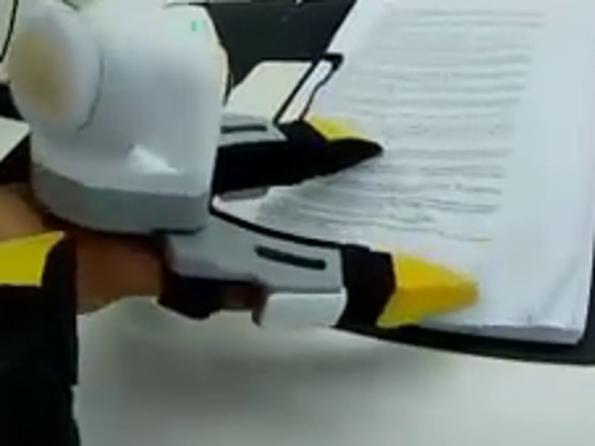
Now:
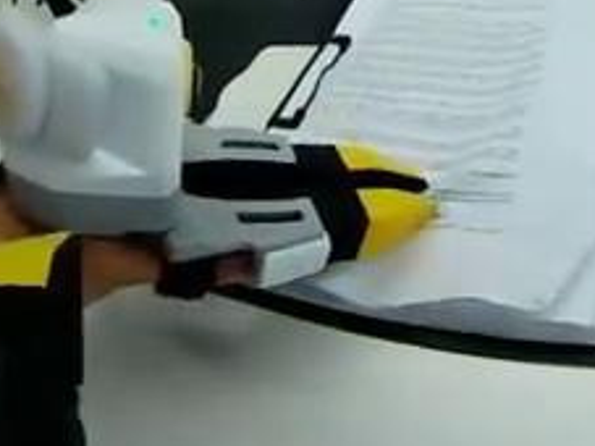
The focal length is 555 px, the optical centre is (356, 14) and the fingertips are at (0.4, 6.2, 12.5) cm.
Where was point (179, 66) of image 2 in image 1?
[217, 68]
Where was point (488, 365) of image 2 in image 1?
[476, 364]
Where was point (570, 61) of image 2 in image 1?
[553, 81]
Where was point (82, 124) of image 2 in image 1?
[126, 118]
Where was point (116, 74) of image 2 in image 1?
[163, 71]
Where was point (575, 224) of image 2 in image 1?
[556, 233]
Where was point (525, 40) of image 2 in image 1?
[511, 60]
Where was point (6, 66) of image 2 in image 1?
[54, 56]
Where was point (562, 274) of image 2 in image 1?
[548, 280]
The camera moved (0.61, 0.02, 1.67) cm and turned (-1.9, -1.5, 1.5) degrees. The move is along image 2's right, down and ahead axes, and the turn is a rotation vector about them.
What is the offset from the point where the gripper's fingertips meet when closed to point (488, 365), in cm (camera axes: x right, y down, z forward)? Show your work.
In image 1: (476, 364)
Lens distortion: large, but it has little effect on this depth
Corrected for the turn = (476, 364) rotated by (1.9, 1.5, -1.5) degrees = (498, 337)
Disparity in y = 337 - 365 = -28 px
Pixels from centre = 337 - 14 = 323 px
Depth = (focal length * move down - pixels from centre * move ahead) / disparity = (555 * 0.02 - 323 * 1.67) / (-28) = (11.1 - 539.41) / (-28) = -528.31 / (-28) = 18.9 cm
Right of the camera ≈ 5.4 cm
Down from the camera ≈ 14.4 cm
From the fingertips = (right, down, depth) - fingertips = (5.4, 14.4, 18.9) - (0.4, 6.2, 12.5) = (5.0, 8.2, 6.4) cm
Is that point where the fingertips would close? no
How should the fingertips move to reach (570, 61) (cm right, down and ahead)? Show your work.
In image 1: (553, 81)
Lens distortion: too large to triangulate
Depth by eye ≈ 31.4 cm
Right of the camera ≈ 12.7 cm
Down from the camera ≈ 2.8 cm
From the fingertips = (right, down, depth) - fingertips = (12.7, 2.8, 31.4) - (0.4, 6.2, 12.5) = (12.3, -3.4, 18.9) cm
Is that point where the fingertips would close? no
